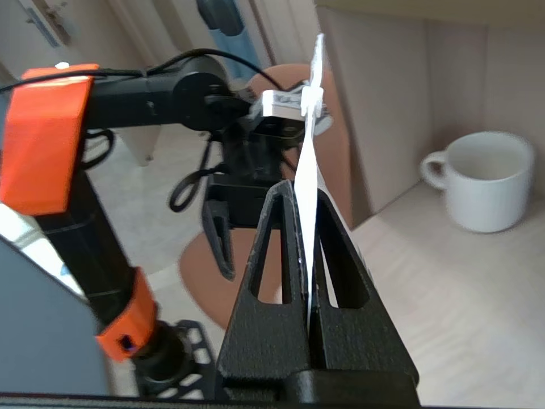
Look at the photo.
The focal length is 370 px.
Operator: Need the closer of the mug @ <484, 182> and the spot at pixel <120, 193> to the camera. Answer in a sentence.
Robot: The mug @ <484, 182> is closer to the camera.
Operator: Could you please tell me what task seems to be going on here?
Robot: The black gripper in front appears to be holding a thin white item between its closed fingers, though the goal of the task isn't clear.
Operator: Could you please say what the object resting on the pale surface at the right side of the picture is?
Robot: It is a plain white mug with its handle pointing to the left.
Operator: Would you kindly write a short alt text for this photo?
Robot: Wrist-camera view of black gripper fingers beside a pale surface, with a black and orange robot arm in the background.
